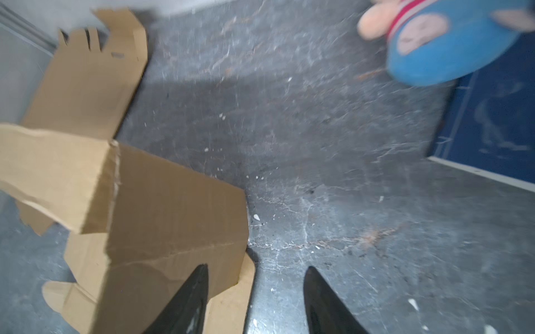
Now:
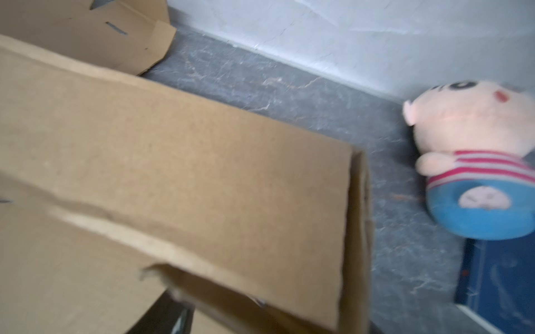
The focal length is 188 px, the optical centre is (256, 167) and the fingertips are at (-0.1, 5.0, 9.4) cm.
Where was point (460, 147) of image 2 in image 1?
out of view
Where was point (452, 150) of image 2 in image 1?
out of view
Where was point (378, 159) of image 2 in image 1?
[340, 45]
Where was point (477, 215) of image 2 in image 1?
[420, 55]
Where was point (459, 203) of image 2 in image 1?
[398, 51]
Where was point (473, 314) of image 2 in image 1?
[443, 160]
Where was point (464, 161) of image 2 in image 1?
out of view
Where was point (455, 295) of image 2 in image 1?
[428, 149]
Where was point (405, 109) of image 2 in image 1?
out of view
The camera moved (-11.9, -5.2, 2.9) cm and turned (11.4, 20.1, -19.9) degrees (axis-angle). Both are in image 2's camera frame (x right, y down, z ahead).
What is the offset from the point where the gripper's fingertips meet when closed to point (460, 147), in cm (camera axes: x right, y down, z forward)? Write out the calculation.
Same point in image 1: out of view, so can't triangulate
Estimated depth ≈ 20.1 cm
Right of the camera = (x - centre x) * depth / focal length = (460 - 256) * 20.1 / 188 = 21.8 cm
Down from the camera = (y - centre y) * depth / focal length = (147 - 167) * 20.1 / 188 = -2.1 cm
Offset = (right, down, depth) - fingertips = (21.8, -2.1, 20.1) - (-0.1, 5.0, 9.4) = (21.9, -7.1, 10.7) cm
Is that point where the fingertips would close? no
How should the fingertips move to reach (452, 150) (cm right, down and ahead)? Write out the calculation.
Same point in image 1: out of view, so can't triangulate
Estimated depth ≈ 20.7 cm
Right of the camera ≈ 21.7 cm
Down from the camera ≈ -1.7 cm
Offset = (right, down, depth) - fingertips = (21.7, -1.7, 20.7) - (-0.1, 5.0, 9.4) = (21.8, -6.7, 11.3) cm
Is that point where the fingertips would close? no
